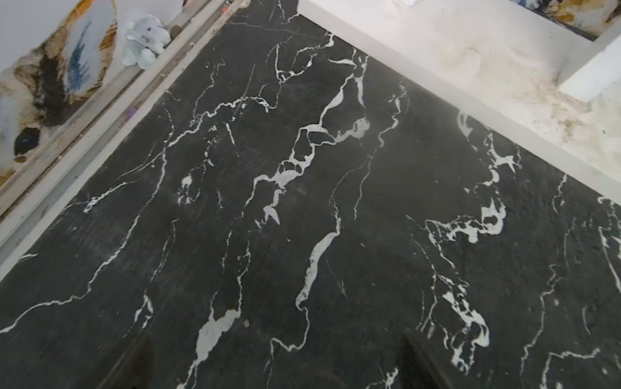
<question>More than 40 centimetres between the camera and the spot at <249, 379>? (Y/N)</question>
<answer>N</answer>
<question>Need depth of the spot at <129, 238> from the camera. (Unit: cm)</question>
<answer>Estimated at 17.1 centimetres.</answer>
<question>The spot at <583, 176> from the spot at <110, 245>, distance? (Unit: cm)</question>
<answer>Looks like 32.3 centimetres.</answer>
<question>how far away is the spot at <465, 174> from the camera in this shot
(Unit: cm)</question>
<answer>About 23.6 centimetres from the camera.</answer>
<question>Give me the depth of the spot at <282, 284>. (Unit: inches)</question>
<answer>That's 7.1 inches.</answer>
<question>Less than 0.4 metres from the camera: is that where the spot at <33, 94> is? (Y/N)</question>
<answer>Y</answer>
